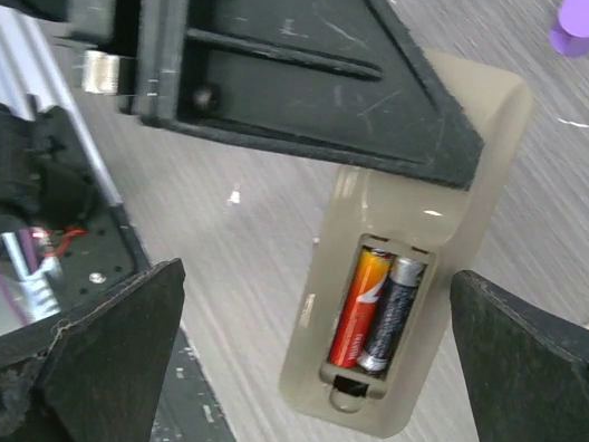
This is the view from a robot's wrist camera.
Give the depth of the beige remote control at <456, 214> relative to the camera.
(A) 0.09 meters
(B) 0.06 meters
(C) 0.14 meters
C
Give the depth of the spot at <2, 172> relative to the camera.
(A) 1.25 meters
(B) 0.54 meters
(C) 0.36 meters
(D) 0.82 meters
C
Give the depth of the spot at <283, 146> relative to the camera.
(A) 0.06 meters
(B) 0.23 meters
(C) 0.12 meters
(D) 0.03 meters
C
Give the depth of the spot at <536, 152> relative to the camera.
(A) 0.12 meters
(B) 0.38 meters
(C) 0.26 meters
(D) 0.18 meters
B
Give the depth of the spot at <181, 336> relative to the camera.
(A) 0.88 meters
(B) 0.43 meters
B
